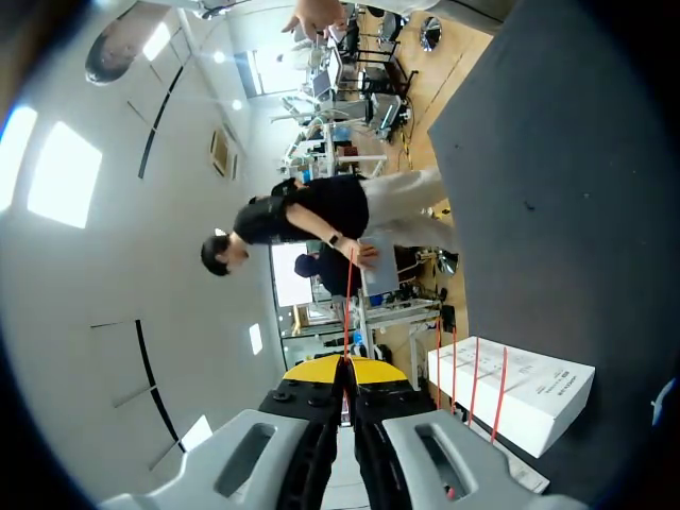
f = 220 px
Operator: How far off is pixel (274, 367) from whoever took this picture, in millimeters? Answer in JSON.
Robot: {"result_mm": 5170}
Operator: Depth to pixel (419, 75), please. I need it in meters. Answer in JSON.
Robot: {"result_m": 1.466}
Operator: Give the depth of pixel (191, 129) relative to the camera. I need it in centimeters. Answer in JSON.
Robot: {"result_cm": 213.0}
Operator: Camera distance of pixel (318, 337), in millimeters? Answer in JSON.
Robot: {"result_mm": 5704}
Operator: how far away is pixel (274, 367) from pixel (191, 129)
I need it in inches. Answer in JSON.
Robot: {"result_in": 216.7}
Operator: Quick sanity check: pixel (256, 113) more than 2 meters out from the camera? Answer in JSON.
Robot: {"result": true}
